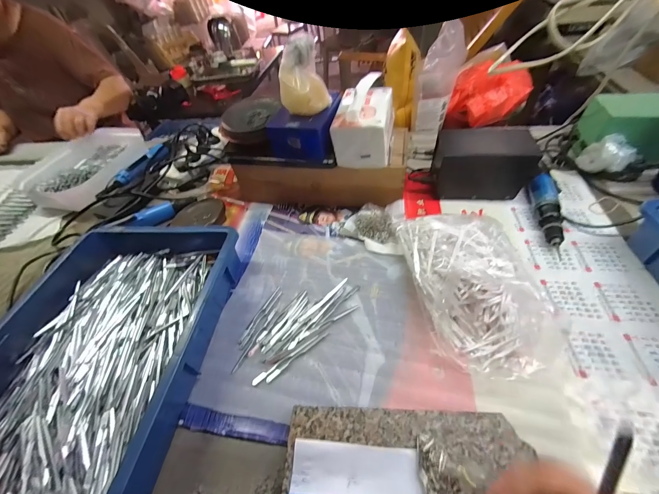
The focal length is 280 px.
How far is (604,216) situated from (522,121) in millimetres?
1317

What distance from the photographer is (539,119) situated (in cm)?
162.1

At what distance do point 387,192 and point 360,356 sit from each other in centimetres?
30.3

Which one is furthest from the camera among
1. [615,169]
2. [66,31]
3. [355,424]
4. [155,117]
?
[155,117]

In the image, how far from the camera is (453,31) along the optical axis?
2.747 ft

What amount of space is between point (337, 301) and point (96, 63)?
1164 millimetres

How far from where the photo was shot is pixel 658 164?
0.568 m

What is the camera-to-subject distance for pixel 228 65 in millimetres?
1877

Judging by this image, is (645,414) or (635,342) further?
(635,342)

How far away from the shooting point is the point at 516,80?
679 mm

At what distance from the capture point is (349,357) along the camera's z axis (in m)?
0.379

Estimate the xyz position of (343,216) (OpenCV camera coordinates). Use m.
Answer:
(0.029, -0.063, 0.566)

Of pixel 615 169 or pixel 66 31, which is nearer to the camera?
pixel 615 169

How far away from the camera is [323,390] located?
1.162ft

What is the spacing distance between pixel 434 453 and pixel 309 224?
405 mm

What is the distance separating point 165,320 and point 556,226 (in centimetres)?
64.0

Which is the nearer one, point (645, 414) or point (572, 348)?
point (645, 414)

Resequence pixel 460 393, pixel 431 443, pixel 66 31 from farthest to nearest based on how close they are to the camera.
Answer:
pixel 66 31 → pixel 460 393 → pixel 431 443

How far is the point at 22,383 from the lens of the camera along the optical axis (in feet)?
1.252

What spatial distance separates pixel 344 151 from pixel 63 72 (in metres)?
1.089

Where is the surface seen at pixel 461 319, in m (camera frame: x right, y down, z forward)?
(0.180, 0.099, 0.384)

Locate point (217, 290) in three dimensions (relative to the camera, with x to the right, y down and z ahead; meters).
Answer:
(-0.163, 0.064, 0.408)

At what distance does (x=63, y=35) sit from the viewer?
2.871 ft
